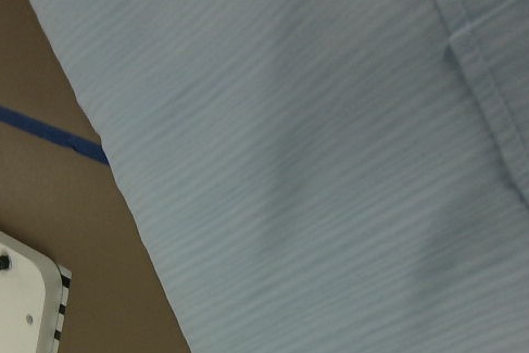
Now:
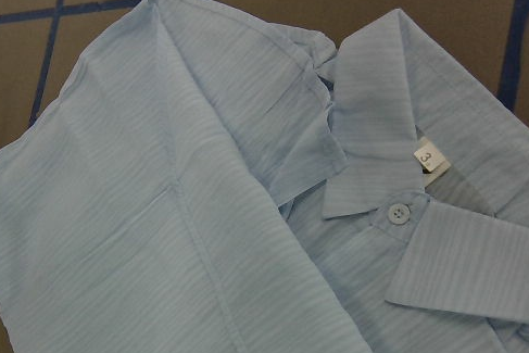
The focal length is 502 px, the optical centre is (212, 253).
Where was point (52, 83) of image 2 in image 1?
out of view
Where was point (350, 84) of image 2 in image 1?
out of view
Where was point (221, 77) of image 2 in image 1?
out of view
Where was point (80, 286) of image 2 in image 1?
out of view
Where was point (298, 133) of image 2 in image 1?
out of view
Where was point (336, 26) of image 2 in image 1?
out of view
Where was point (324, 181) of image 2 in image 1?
out of view
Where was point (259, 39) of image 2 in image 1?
out of view
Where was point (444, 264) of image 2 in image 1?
out of view
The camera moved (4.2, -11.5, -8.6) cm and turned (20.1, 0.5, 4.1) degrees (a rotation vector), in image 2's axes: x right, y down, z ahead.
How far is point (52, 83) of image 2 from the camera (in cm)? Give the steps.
In image 1: out of view, so can't triangulate
Depth ≈ 46.3 cm
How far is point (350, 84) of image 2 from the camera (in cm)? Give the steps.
In image 1: out of view, so can't triangulate
Depth ≈ 32.2 cm
